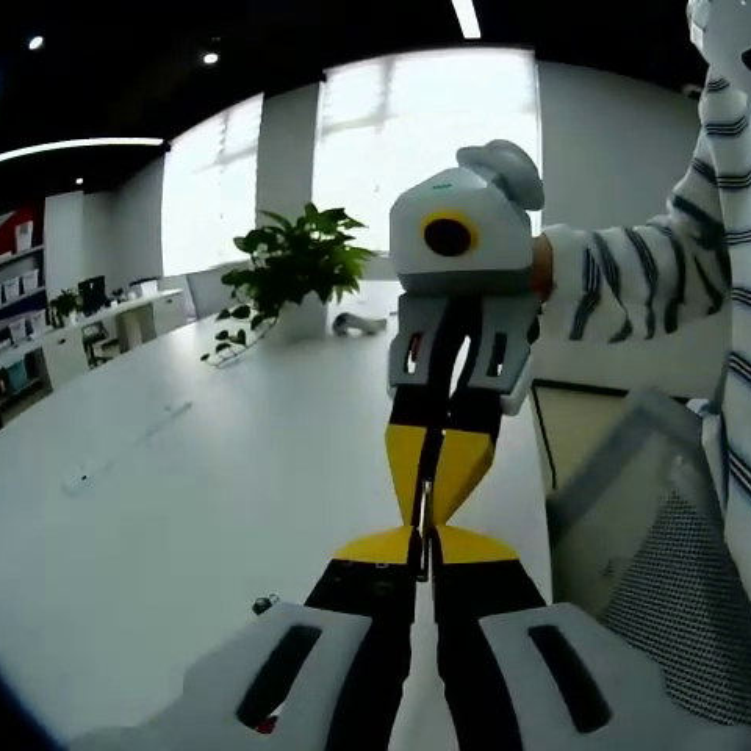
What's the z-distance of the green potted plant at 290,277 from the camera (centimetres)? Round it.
76 centimetres.
